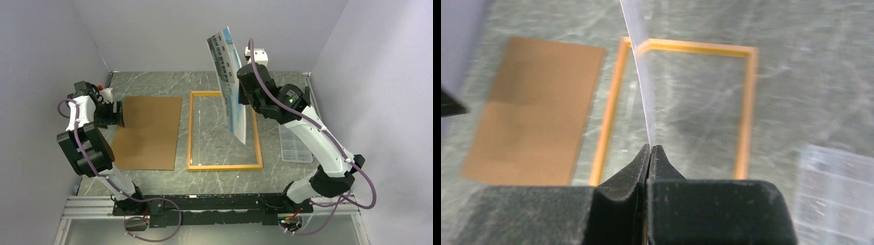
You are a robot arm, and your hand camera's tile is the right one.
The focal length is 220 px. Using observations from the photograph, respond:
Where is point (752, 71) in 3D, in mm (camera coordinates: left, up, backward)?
(-215, 118, -519)

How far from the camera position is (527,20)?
64.3cm

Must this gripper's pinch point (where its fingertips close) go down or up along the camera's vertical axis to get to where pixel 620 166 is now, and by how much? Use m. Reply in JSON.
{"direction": "down", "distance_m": 0.086}

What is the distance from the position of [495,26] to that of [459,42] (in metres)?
0.104

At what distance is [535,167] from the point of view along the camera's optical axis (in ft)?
1.800

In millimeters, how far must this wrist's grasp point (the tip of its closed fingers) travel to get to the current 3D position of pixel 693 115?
382

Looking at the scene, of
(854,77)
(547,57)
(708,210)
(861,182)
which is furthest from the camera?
(547,57)

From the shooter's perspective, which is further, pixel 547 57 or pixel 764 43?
pixel 547 57

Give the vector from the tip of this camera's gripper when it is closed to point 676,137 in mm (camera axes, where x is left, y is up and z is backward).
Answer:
(-41, -19, -367)

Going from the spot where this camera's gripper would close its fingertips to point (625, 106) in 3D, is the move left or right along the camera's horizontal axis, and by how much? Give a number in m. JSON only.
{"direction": "left", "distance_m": 0.084}

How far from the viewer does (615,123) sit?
54.3 centimetres

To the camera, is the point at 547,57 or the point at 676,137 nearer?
the point at 676,137

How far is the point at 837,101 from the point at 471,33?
994 mm

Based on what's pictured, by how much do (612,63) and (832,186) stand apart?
1.830ft

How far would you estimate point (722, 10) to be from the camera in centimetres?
56.3

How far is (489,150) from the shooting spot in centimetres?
57.6

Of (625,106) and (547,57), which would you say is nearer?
(625,106)

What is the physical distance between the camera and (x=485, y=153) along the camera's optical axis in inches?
22.64

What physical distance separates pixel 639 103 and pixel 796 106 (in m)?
0.362

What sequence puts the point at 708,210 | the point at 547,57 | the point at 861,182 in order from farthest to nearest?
the point at 547,57
the point at 861,182
the point at 708,210

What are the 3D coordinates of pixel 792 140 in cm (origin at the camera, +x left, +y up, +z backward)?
(-28.5, -4.2, -48.0)

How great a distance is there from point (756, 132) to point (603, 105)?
37.1 cm

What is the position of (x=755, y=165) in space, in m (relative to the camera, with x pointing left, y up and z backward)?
(-0.204, -0.096, -0.481)

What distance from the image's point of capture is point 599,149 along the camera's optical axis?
0.527m

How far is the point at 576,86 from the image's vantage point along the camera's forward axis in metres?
0.578

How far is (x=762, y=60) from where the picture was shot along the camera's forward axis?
0.524 meters

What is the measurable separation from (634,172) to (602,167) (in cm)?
45.7
